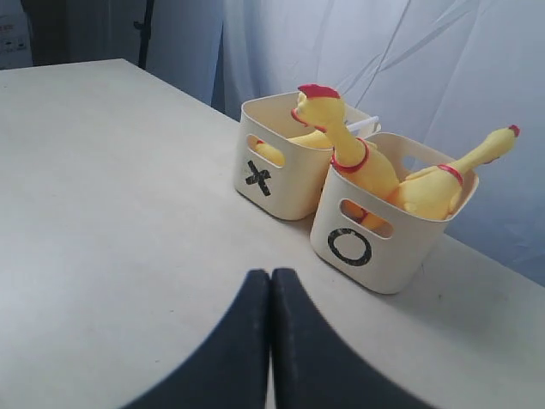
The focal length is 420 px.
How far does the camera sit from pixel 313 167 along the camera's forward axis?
627 millimetres

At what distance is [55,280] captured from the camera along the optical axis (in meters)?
0.492

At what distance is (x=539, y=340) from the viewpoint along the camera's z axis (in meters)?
0.607

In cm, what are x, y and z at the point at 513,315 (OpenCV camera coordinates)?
(35.6, 16.4, 64.0)

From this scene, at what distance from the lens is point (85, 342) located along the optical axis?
439 millimetres

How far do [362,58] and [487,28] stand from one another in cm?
24.7

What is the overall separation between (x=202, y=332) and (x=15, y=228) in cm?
27.9

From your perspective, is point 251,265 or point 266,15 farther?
point 266,15

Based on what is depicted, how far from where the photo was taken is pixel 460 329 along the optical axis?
1.928ft

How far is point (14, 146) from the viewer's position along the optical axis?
2.250ft

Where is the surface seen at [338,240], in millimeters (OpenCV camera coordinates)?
(93, 50, 599)

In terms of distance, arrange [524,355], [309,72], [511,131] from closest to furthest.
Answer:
[524,355], [511,131], [309,72]

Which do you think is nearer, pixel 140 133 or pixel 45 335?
pixel 45 335

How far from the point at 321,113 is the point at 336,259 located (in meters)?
0.240

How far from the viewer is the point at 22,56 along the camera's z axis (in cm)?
164.1

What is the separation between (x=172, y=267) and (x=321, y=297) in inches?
7.84

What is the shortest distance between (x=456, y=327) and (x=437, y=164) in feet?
0.880

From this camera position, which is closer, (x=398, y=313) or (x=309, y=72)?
(x=398, y=313)

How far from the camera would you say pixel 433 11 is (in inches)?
30.99

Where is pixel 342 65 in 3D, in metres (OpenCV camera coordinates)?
(0.157, -0.312, 0.943)

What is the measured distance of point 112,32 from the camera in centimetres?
160.5

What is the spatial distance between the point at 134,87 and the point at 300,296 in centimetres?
101.3

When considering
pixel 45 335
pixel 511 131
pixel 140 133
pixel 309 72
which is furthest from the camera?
pixel 309 72
